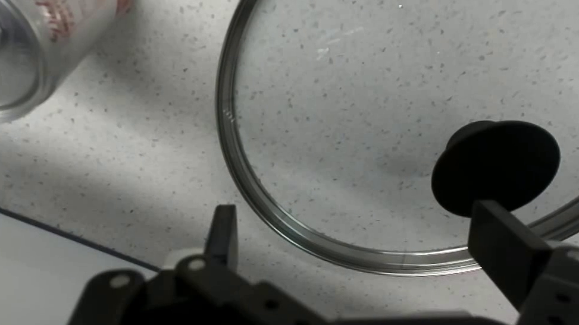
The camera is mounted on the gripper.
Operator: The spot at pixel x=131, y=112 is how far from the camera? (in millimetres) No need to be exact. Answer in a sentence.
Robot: The camera sees the spot at pixel x=131, y=112 at a depth of 262 mm.
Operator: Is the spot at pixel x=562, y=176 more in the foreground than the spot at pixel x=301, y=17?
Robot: Nope.
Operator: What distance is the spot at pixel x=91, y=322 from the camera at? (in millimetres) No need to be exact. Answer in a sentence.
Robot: The range from the camera to the spot at pixel x=91, y=322 is 88 mm.
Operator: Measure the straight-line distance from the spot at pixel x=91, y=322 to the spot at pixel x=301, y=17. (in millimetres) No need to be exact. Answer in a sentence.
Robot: The segment joining the spot at pixel x=91, y=322 and the spot at pixel x=301, y=17 has a length of 186 mm.
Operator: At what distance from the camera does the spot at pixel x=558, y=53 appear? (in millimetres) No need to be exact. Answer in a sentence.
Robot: Relative to the camera, the spot at pixel x=558, y=53 sits at a depth of 247 mm.
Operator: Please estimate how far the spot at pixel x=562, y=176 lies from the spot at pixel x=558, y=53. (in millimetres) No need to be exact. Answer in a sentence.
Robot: A straight line from the spot at pixel x=562, y=176 to the spot at pixel x=558, y=53 would be 94 mm long.
